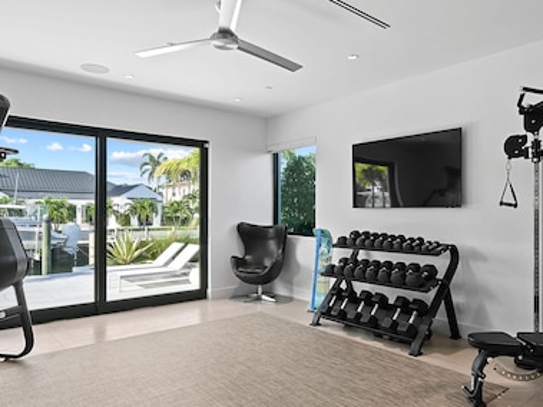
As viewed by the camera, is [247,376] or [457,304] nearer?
[247,376]

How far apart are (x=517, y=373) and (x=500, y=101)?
244 cm

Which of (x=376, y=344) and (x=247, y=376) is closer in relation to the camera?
(x=247, y=376)

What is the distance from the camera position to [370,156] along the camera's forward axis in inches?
201

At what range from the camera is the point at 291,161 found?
6650 millimetres

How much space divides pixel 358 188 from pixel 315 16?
2.44m

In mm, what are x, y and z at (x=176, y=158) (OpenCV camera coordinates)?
(-1328, -629, 6050)

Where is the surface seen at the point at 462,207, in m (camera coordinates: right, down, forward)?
(1.94, 0.04, 4.22)

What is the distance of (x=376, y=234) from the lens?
15.6 feet

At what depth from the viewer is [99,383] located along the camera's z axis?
3.07m

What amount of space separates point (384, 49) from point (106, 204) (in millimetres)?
3680

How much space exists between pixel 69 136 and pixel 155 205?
4.41ft

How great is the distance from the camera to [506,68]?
12.9 ft

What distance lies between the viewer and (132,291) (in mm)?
5539

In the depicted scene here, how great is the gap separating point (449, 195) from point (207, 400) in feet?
10.0

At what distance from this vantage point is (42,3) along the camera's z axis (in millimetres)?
3208

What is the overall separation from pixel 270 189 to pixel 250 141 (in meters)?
0.84

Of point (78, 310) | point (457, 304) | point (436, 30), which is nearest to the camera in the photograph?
point (436, 30)

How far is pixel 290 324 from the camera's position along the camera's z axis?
15.2 feet

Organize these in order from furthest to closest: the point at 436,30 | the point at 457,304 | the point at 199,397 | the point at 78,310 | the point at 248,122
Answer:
the point at 248,122
the point at 78,310
the point at 457,304
the point at 436,30
the point at 199,397

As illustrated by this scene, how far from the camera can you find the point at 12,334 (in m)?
4.39

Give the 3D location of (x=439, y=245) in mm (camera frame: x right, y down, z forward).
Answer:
(1695, 431, 4190)

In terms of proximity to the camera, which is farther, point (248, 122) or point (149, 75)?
point (248, 122)
